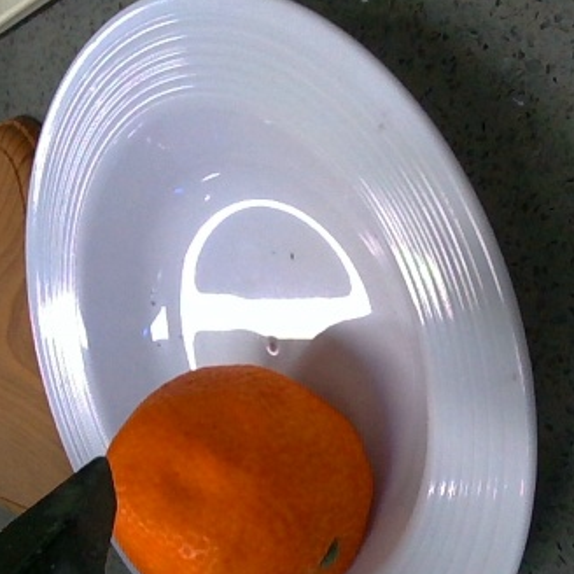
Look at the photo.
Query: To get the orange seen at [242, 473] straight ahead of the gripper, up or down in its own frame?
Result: Down.
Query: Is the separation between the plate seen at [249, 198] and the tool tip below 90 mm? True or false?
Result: False
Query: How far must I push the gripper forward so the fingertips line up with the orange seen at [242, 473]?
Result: Approx. 5 cm.
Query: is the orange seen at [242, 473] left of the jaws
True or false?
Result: True
